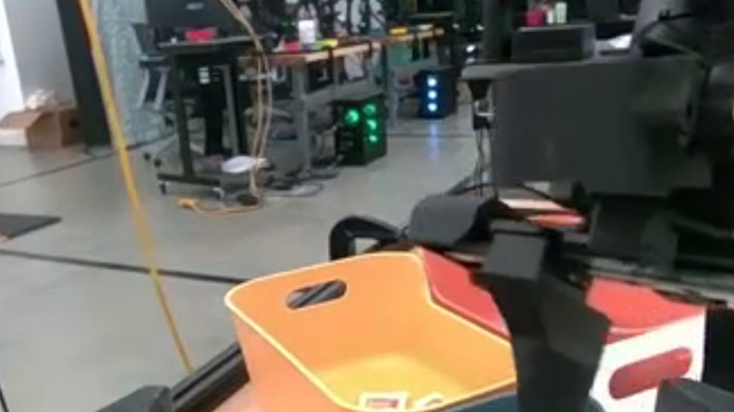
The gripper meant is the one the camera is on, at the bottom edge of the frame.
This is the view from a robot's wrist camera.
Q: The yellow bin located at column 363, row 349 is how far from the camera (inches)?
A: That's 21.3 inches.
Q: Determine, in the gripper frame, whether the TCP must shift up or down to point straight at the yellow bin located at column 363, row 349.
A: It's down in the gripper's frame.
